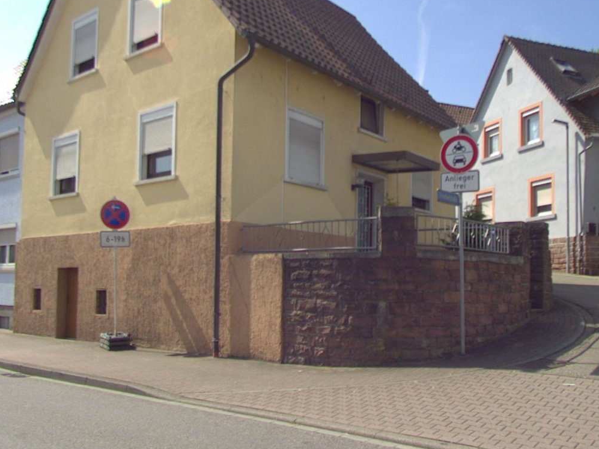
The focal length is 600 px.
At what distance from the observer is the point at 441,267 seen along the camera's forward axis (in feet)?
28.8

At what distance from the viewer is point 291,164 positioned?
11833 mm

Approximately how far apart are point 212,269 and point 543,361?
5691mm

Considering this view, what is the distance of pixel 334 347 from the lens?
8.90m

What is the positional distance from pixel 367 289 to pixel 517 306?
3.01 meters

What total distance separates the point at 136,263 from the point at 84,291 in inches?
80.5

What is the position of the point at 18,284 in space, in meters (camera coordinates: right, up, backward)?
(-7.21, -1.50, -15.59)

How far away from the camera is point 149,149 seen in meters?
12.3

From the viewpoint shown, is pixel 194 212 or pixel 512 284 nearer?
pixel 512 284

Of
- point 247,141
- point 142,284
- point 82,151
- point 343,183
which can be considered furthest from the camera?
point 82,151

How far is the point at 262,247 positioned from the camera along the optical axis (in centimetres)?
1107

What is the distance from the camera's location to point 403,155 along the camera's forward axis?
500 inches

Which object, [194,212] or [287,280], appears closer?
[287,280]

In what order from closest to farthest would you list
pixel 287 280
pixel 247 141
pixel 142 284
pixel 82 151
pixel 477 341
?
pixel 477 341, pixel 287 280, pixel 247 141, pixel 142 284, pixel 82 151

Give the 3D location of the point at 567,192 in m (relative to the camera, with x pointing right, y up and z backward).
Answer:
(9.51, 1.10, -21.08)

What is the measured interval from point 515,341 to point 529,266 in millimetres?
1682

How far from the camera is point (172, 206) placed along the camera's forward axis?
461 inches

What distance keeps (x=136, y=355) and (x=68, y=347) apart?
2.56 meters

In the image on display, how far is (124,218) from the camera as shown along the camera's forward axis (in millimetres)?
12179

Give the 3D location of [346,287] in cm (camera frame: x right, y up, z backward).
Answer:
(71, -92, -892)

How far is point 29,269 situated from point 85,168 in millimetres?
3355

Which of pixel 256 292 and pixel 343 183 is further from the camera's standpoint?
pixel 343 183

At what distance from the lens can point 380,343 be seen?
28.3 feet
